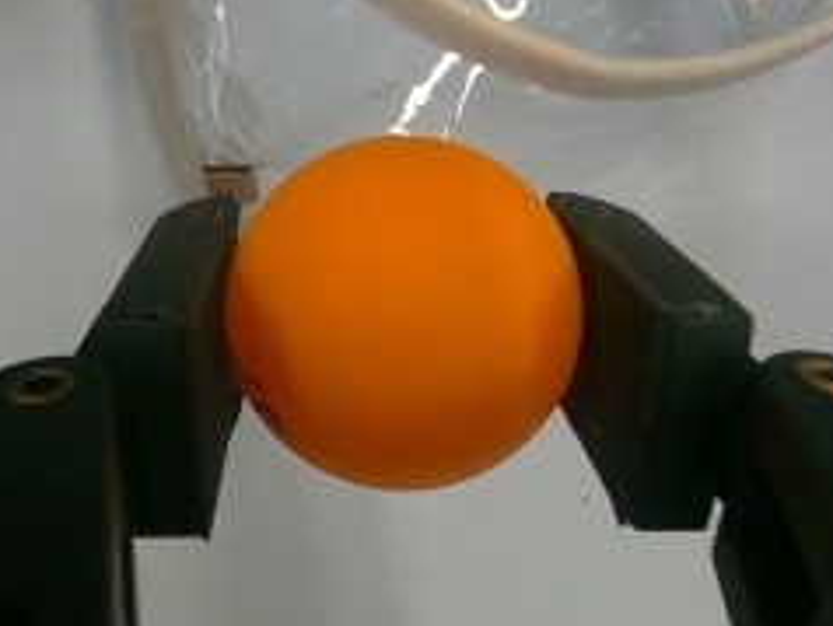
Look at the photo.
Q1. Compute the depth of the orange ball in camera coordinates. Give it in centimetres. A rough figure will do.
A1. 8 cm

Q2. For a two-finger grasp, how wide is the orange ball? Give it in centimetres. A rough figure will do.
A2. 4 cm

